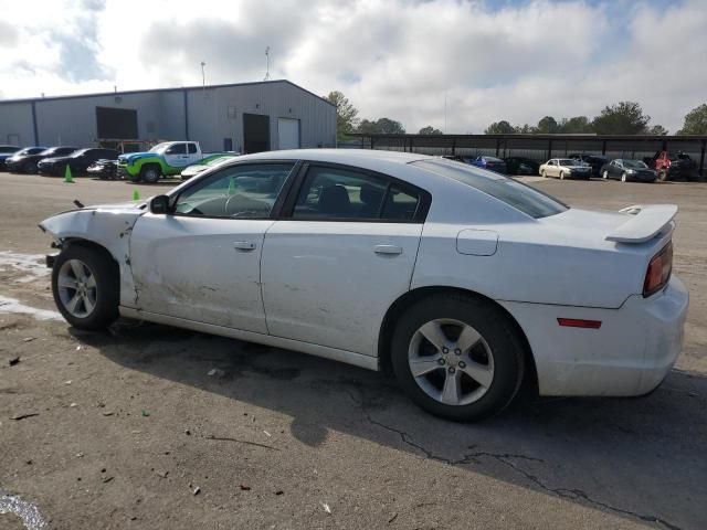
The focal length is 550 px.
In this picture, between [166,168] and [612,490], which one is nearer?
[612,490]

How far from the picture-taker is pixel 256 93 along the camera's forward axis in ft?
143

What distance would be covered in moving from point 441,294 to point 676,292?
4.42 ft

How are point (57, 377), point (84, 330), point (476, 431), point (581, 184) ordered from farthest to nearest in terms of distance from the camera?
point (581, 184), point (84, 330), point (57, 377), point (476, 431)

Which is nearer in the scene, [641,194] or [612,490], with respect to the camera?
[612,490]

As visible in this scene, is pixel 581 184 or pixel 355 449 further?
pixel 581 184

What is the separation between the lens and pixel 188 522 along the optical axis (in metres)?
2.40

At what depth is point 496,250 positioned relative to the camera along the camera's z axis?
2980 millimetres

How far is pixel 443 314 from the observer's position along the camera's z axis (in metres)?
3.11

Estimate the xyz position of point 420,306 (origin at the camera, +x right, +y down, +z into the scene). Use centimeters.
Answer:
(39, 24, 320)

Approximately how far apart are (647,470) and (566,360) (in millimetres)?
677

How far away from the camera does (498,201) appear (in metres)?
3.23

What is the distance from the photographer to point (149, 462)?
2848 mm

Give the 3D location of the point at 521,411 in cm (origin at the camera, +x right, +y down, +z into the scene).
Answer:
(105, 91, 344)

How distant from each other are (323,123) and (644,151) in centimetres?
2772

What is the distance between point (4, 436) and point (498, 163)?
132 ft

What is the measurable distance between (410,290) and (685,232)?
1080 centimetres

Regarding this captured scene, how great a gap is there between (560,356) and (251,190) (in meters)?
2.32

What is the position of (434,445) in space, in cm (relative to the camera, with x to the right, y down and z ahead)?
(45, 100, 304)

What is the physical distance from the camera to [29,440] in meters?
3.03

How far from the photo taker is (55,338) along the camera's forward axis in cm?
455

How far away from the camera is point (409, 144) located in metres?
54.2

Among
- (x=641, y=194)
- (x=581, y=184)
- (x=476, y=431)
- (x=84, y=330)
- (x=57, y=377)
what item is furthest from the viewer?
(x=581, y=184)
